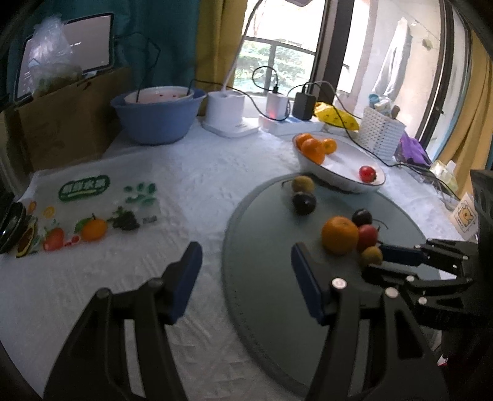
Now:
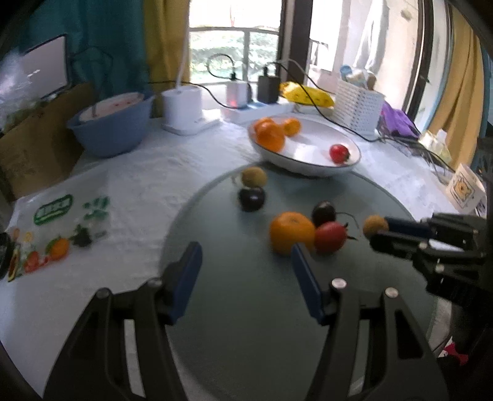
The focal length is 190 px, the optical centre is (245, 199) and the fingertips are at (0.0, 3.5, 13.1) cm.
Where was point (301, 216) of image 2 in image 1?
[348, 220]
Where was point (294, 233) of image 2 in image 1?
[345, 234]
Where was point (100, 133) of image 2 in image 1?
[148, 119]
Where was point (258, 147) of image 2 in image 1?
[305, 159]
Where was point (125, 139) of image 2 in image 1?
[172, 130]
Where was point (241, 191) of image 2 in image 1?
[295, 195]
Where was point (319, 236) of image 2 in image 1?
[361, 239]
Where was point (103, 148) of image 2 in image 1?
[147, 135]
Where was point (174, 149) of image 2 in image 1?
[219, 148]
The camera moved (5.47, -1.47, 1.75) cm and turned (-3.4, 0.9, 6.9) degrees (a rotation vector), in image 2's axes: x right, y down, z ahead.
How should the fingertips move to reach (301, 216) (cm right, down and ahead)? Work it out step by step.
Same point in image 1: (348, 220)
Lens distortion: too large to triangulate
Depth by eye ≈ 15.4 cm
Right of the camera ≈ 4.8 cm
Down from the camera ≈ 1.4 cm
Offset = (right, down, depth) - fingertips = (4.8, 1.4, 15.4) - (0.0, 3.5, 13.1) = (4.8, -2.1, 2.3) cm
Between the fingers? no
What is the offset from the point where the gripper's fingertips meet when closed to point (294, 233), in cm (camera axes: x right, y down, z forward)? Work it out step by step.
Same point in image 1: (345, 234)
Lens distortion: too large to triangulate
Depth by eye ≈ 14.1 cm
Right of the camera ≈ 3.8 cm
Down from the camera ≈ 2.6 cm
Offset = (right, down, depth) - fingertips = (3.8, 2.6, 14.1) - (0.0, 3.5, 13.1) = (3.8, -0.9, 1.0) cm
Between the fingers? maybe
